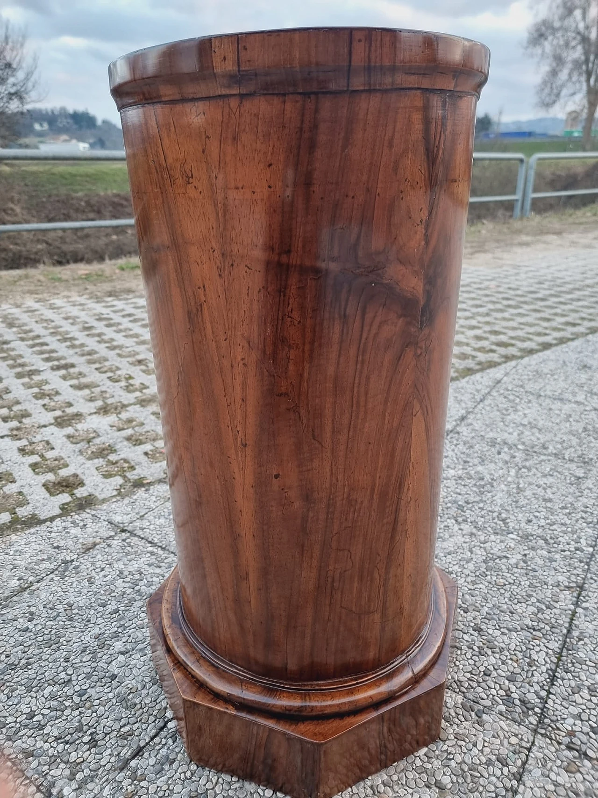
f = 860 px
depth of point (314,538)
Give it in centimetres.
101.8
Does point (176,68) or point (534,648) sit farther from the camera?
point (534,648)
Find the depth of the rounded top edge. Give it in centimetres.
87.5
